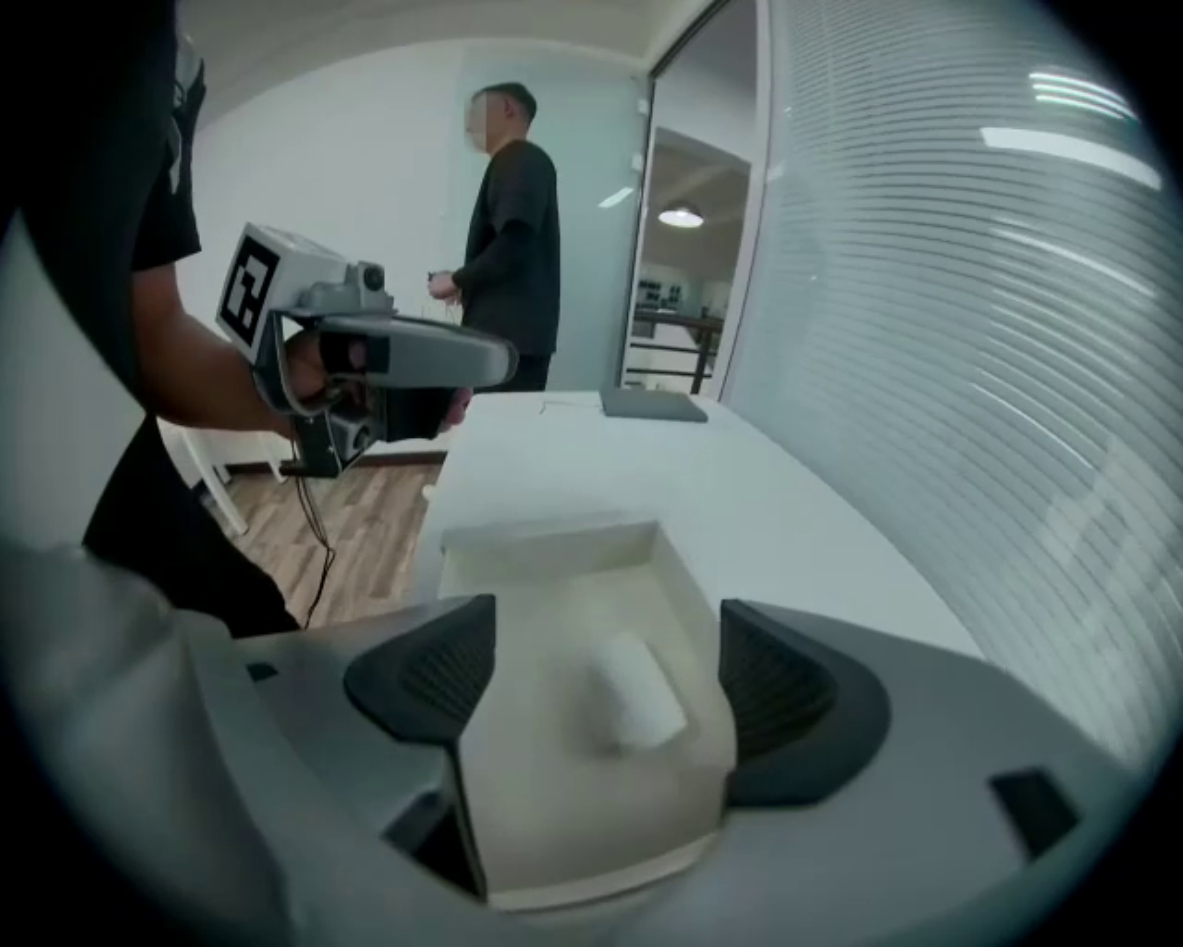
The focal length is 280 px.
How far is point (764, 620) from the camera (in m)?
0.071
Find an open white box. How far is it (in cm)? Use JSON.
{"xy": [557, 555], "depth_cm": 20.5}
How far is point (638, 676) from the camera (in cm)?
16.3
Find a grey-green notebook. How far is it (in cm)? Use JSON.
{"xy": [653, 404], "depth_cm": 57.6}
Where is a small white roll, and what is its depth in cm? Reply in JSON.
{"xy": [633, 698], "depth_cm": 15.0}
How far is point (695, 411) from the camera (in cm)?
57.1
